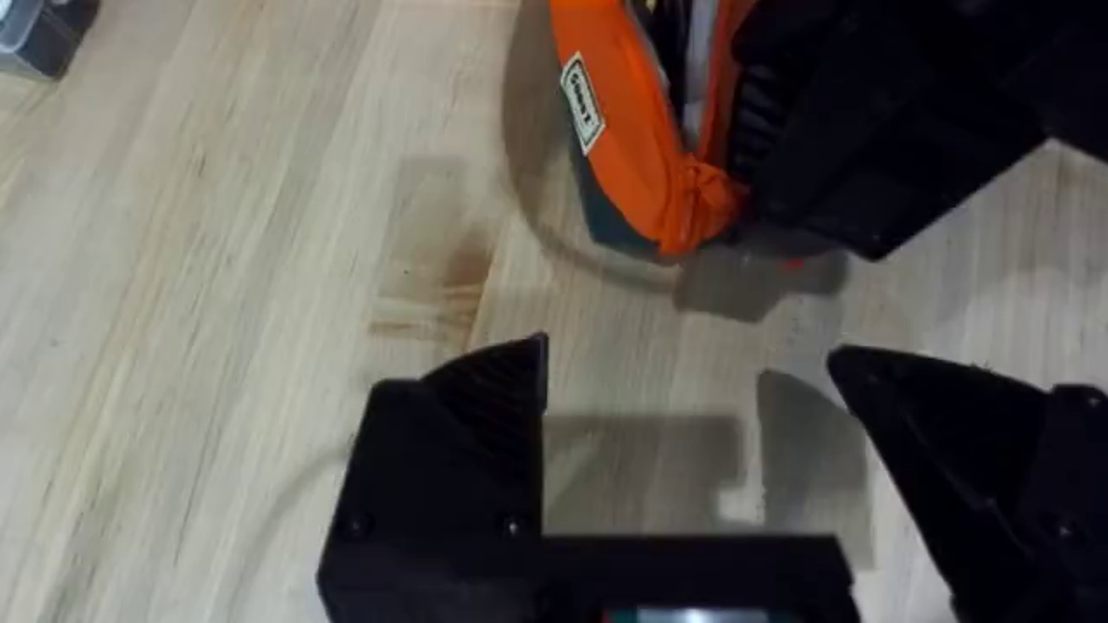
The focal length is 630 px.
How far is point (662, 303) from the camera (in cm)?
28.6
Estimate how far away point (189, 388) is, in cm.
27.7
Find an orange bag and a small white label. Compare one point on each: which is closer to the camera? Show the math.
Orange bag: at (670, 191), depth ≈ 23.1 cm
Small white label: at (575, 77), depth ≈ 25.9 cm
Compare the depths: 23.1 < 25.9
Answer: orange bag
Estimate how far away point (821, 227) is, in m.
0.165
